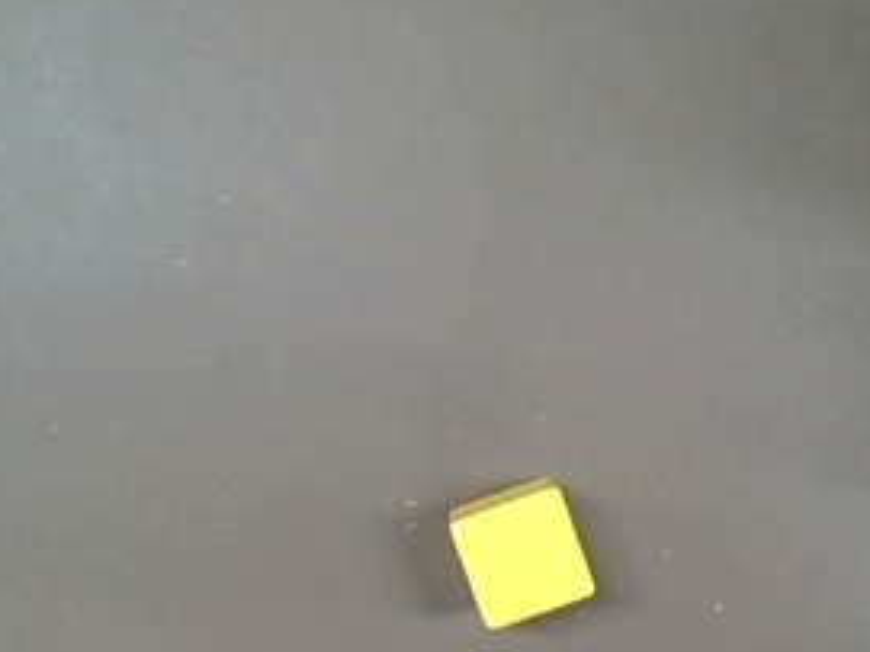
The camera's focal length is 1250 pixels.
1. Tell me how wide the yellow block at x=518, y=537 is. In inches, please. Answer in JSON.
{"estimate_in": 2}
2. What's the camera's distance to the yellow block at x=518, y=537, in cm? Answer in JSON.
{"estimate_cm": 52}
